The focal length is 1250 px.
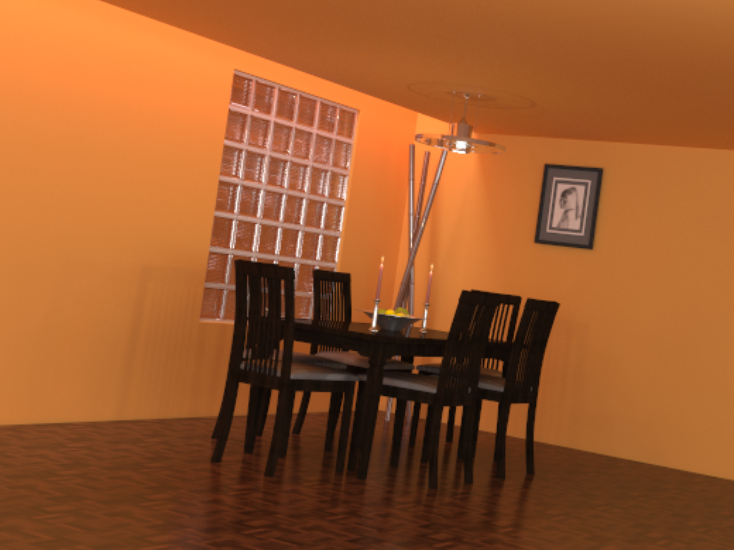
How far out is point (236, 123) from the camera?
6.29 metres

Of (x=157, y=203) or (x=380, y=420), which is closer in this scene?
(x=157, y=203)

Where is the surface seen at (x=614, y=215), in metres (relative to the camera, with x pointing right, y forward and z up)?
(1.36, 6.81, 0.33)

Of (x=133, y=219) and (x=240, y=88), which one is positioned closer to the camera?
(x=133, y=219)

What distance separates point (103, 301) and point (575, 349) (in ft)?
8.59

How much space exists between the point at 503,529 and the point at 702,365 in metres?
2.54

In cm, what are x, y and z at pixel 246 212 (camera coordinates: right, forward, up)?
(-60, 642, 32)

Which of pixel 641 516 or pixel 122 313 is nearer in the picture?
pixel 641 516

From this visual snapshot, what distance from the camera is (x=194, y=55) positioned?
5.96 m

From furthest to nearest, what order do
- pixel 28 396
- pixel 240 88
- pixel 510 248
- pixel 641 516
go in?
pixel 510 248, pixel 240 88, pixel 28 396, pixel 641 516

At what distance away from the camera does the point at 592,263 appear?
22.5ft

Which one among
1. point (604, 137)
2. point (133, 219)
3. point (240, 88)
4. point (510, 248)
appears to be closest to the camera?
point (133, 219)

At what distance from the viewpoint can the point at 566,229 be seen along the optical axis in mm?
6945

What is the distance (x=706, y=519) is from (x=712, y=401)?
4.95 feet

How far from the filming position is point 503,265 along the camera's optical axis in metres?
7.18

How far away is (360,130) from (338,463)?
2.56 meters

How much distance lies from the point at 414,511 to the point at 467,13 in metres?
1.75

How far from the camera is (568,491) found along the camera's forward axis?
17.5ft

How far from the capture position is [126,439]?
532 centimetres

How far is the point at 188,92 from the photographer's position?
596 cm

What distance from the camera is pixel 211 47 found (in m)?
6.05

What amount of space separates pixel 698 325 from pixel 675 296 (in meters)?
0.20

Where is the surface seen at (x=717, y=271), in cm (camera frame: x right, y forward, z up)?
(185, 645, 2)
